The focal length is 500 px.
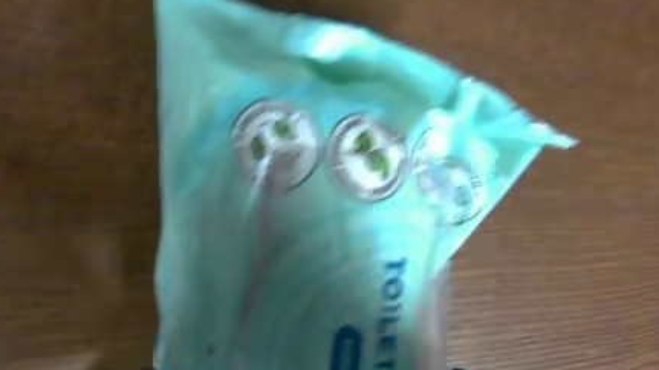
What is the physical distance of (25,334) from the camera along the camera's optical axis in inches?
3.68

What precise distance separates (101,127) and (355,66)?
5.2 cm

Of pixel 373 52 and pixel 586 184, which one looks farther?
pixel 586 184

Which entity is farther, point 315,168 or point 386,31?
point 386,31

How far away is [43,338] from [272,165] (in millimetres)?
62

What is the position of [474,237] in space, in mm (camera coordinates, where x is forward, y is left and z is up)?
(155, -44, -16)

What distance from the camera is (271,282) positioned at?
0.08 m

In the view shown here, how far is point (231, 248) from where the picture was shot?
8.0cm

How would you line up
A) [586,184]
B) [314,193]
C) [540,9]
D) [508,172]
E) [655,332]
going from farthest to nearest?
[655,332], [586,184], [540,9], [508,172], [314,193]

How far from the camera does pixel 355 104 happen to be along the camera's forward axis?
0.275 feet

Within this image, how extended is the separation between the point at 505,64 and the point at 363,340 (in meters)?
0.11

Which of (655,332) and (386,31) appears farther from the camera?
(655,332)

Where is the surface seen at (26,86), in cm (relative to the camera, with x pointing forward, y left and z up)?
(9.1, 5.7, 1.9)

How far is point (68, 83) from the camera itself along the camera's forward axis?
9.4 cm

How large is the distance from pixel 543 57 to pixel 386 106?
9.8cm

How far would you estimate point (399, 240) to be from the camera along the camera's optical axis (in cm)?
8.2

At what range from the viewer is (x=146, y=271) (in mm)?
105

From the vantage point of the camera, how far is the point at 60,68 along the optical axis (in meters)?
0.09

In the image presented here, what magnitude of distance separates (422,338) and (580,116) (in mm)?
124

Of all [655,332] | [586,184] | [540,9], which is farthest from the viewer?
[655,332]

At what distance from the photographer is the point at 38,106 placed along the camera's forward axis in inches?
3.62

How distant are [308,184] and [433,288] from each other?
1.15 inches

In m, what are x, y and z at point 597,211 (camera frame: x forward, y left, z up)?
(0.185, -0.096, -0.010)
